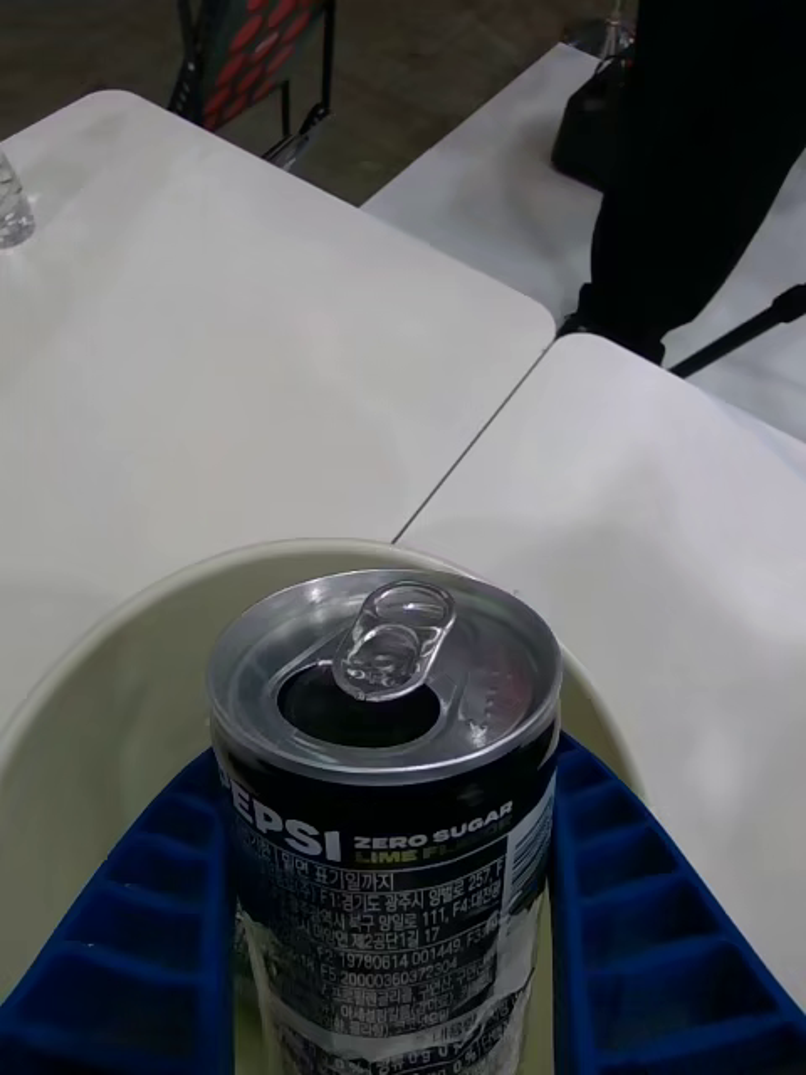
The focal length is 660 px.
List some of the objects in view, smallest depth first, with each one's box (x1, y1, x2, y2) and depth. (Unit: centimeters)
pale green bin: [0, 541, 635, 1075]; 25.1 cm
red black chair: [168, 0, 336, 168]; 82.4 cm

